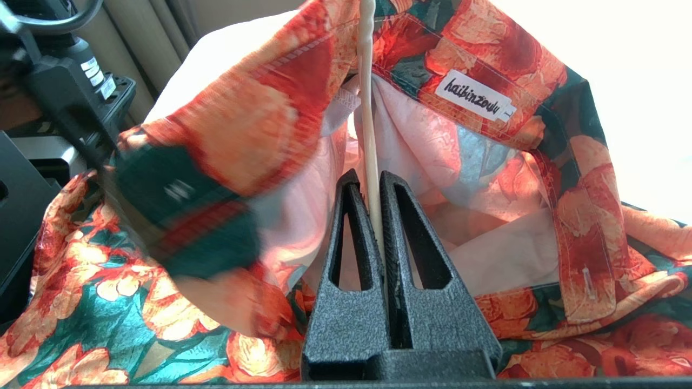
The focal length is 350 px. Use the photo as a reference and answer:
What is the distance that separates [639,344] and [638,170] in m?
0.187

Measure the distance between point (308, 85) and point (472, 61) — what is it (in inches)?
3.10

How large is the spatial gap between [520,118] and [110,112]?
61.5cm

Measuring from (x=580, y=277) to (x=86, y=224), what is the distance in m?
0.432

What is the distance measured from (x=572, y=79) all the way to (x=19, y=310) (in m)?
0.506

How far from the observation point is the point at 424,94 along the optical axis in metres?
0.154

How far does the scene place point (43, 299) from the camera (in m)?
0.296

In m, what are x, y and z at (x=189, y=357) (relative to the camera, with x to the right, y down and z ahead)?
(-0.103, 0.105, 0.226)

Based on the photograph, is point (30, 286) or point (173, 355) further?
point (30, 286)

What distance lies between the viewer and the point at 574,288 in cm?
19.4

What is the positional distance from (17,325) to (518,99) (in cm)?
41.6

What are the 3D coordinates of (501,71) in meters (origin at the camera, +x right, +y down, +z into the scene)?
(0.069, -0.056, 0.155)

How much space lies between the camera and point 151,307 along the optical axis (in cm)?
27.1

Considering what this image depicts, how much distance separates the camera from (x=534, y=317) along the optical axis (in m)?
0.210

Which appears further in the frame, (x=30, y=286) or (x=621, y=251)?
(x=30, y=286)

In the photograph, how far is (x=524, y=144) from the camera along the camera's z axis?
0.185 m

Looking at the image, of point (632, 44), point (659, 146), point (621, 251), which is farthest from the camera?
point (632, 44)

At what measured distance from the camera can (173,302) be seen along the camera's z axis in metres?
0.270

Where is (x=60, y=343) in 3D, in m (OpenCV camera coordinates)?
(-0.215, 0.111, 0.260)

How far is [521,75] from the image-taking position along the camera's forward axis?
0.158 metres

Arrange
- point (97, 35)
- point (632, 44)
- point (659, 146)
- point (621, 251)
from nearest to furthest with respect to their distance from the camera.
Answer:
point (621, 251) < point (659, 146) < point (632, 44) < point (97, 35)

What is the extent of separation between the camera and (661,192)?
10.92 inches

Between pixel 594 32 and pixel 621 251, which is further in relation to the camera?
pixel 594 32
